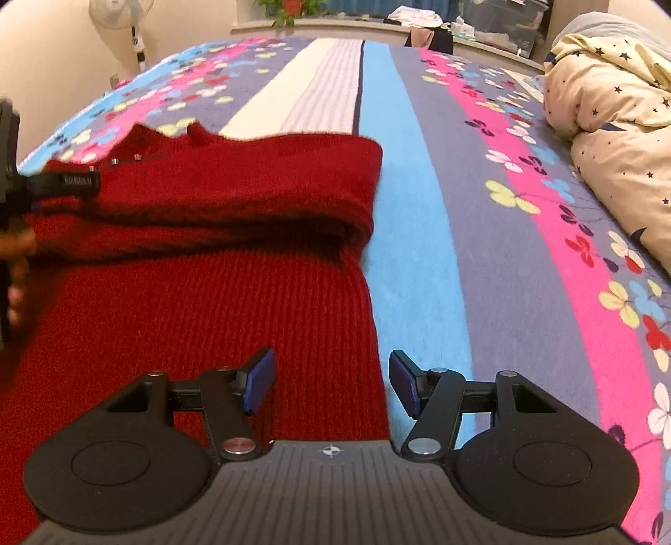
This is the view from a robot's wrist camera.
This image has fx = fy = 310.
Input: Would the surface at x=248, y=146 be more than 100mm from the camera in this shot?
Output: Yes.
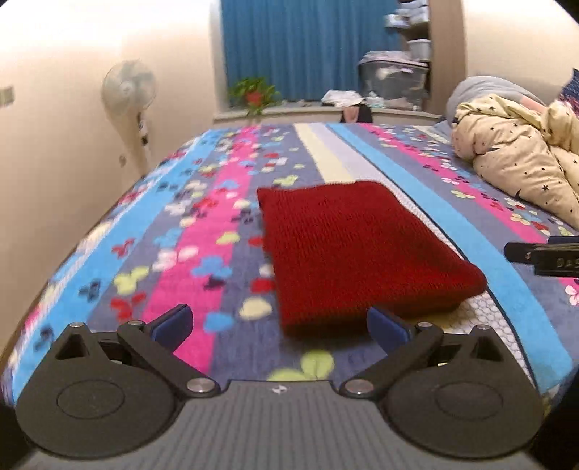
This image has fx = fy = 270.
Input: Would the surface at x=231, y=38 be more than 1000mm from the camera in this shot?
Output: Yes.
